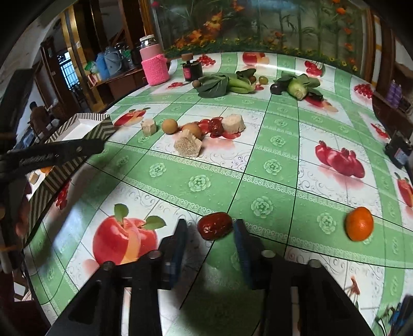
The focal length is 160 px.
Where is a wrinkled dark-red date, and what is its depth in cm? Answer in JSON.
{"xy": [215, 229], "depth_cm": 11.7}
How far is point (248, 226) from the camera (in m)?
0.130
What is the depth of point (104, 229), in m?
0.139
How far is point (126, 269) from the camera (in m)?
0.069
